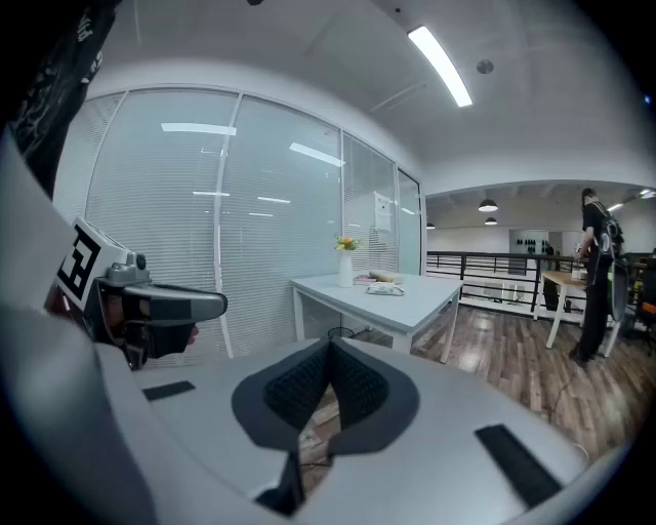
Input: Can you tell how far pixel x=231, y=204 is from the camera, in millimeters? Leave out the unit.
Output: 945
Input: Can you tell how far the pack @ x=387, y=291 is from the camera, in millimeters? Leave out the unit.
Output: 766
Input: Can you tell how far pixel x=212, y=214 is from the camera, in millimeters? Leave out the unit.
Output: 881
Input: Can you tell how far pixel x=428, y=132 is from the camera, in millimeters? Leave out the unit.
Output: 2279
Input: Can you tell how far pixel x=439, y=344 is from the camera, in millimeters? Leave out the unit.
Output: 1373
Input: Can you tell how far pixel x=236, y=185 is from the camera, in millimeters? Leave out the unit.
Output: 951
